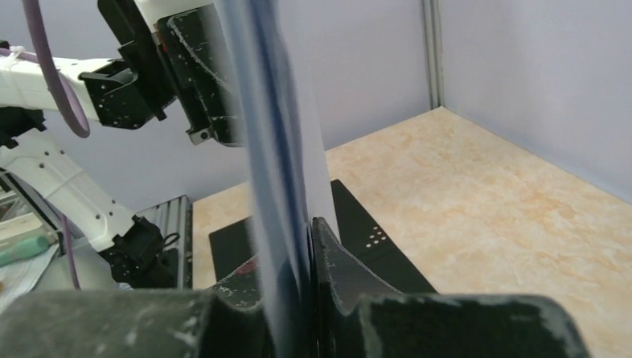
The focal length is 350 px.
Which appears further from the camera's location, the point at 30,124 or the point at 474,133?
the point at 474,133

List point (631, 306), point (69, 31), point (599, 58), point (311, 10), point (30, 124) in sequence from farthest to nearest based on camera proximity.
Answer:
point (311, 10), point (69, 31), point (599, 58), point (30, 124), point (631, 306)

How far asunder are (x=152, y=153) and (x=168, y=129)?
72mm

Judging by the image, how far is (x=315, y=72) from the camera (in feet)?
2.765

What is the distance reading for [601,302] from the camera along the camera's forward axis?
429mm

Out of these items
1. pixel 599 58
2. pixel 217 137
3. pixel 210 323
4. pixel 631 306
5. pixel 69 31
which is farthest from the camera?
pixel 69 31

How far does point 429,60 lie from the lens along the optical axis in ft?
2.976

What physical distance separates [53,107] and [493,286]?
0.602 metres

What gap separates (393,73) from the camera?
0.906m

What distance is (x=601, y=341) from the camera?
39.5 cm

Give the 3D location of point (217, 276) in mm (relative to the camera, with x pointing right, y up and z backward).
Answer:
(-179, -177, -633)

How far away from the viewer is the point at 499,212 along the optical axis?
588 millimetres

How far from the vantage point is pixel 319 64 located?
837 mm

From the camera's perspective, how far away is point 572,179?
0.607 m

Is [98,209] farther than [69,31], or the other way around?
[69,31]

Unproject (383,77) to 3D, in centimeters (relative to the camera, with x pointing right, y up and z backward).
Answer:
(17.5, 26.4, -90.3)

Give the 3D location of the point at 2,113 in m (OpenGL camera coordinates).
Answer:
(-0.400, 0.084, -0.437)

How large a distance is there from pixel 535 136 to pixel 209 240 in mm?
692

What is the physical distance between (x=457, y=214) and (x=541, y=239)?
0.129m

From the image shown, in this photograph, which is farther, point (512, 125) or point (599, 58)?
point (512, 125)

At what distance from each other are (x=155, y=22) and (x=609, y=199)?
675 millimetres

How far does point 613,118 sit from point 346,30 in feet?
1.790

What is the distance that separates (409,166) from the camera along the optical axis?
0.758 metres
